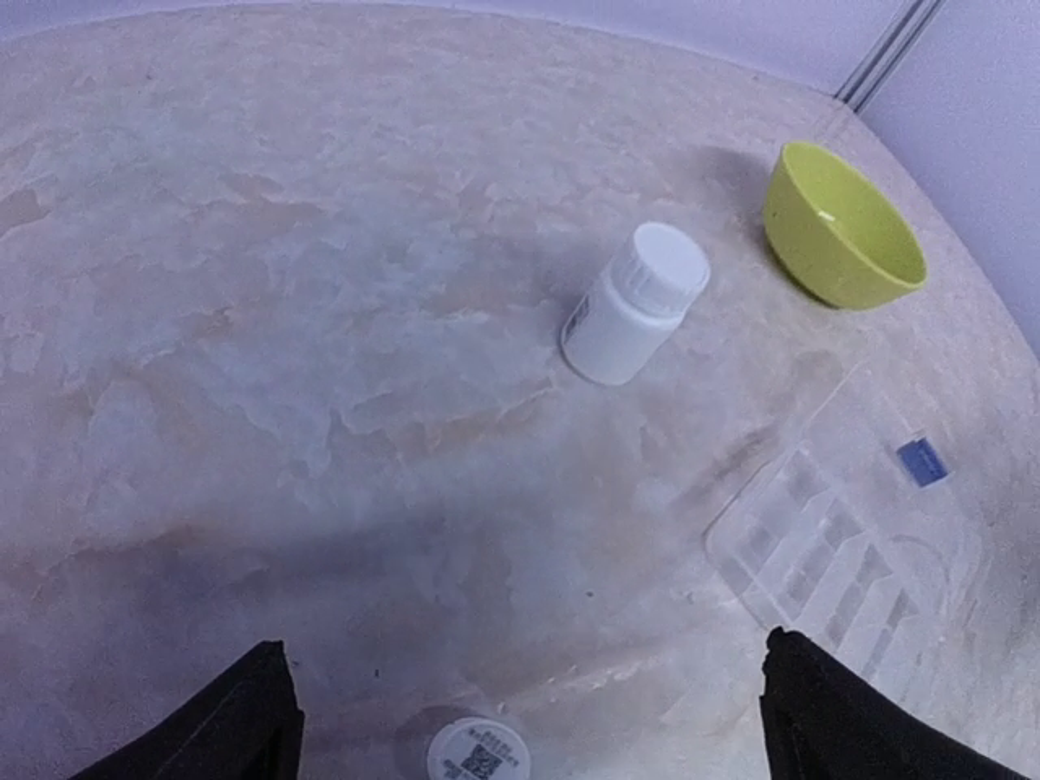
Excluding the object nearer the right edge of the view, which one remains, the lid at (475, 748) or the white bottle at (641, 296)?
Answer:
the lid
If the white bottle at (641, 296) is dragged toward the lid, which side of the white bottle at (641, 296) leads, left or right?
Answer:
left
